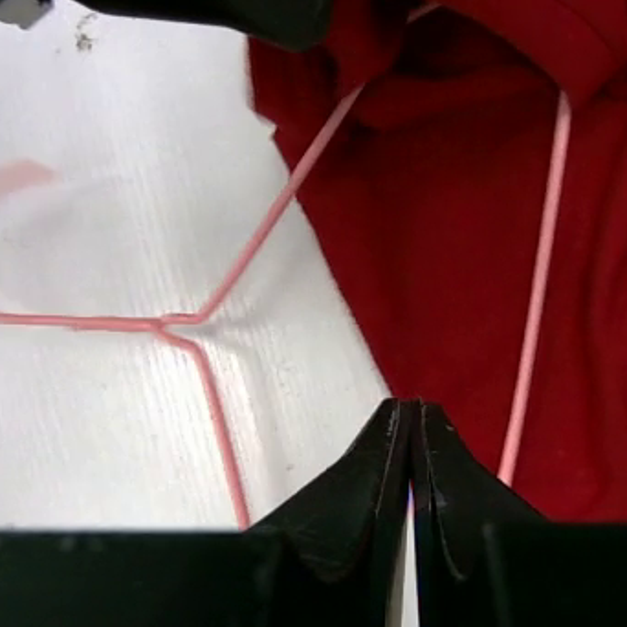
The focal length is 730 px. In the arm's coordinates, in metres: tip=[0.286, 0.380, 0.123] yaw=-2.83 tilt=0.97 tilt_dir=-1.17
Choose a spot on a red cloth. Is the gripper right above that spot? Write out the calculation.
Red cloth: pixel (470, 244)
Spot straight below the gripper: (452, 405)
Error right in the image: about 0.008 m
Error up in the image: about 0.057 m
Image right, in the arm's axes = (cos(yaw), sin(yaw)) = (cos(-2.83), sin(-2.83)) = (-0.952, -0.307)
Image up, in the arm's axes = (-sin(yaw), cos(yaw)) = (0.307, -0.952)
Move = error right * image right + error up * image up = 0.008 * (-0.952, -0.307) + 0.057 * (0.307, -0.952) = (0.010, -0.057) m
Goal = tip + move = (0.286, 0.380) + (0.010, -0.057) = (0.296, 0.323) m
Distance to move = sqrt(0.010^2 + (-0.057)^2) = 0.058 m
Lined up (within 0.02 m)? 0.058 >= 0.02, so no
